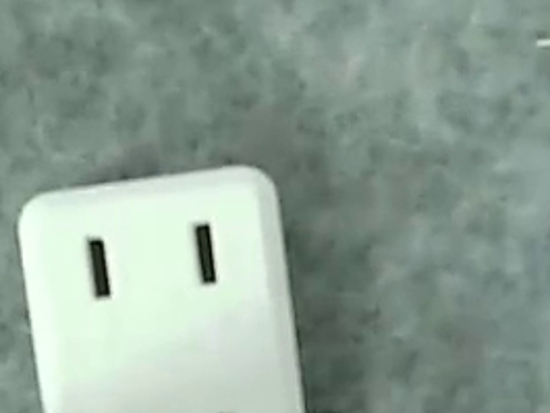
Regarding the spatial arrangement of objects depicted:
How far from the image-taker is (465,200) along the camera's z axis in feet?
0.424

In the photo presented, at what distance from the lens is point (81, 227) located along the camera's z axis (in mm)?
100

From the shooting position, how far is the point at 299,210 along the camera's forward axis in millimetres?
127

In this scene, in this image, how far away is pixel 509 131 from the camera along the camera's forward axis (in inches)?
5.09

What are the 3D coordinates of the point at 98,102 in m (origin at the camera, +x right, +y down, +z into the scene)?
(-0.023, -0.014, 0.122)

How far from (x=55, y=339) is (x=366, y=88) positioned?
53mm

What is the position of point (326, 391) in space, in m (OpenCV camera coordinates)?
(0.007, 0.025, 0.129)

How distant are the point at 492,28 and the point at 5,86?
6.3 centimetres

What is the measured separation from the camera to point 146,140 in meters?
0.123

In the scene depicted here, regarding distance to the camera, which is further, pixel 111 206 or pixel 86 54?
pixel 86 54

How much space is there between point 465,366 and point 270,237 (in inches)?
1.68

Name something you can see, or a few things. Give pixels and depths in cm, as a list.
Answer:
- four-slot socket [156,324]: 10.2 cm
- tabletop [530,115]: 12.9 cm

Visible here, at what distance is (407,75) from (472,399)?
0.045 metres

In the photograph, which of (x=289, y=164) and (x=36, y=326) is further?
(x=289, y=164)

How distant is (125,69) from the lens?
0.122m

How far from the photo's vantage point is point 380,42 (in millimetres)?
126

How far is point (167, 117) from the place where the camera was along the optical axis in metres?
0.123
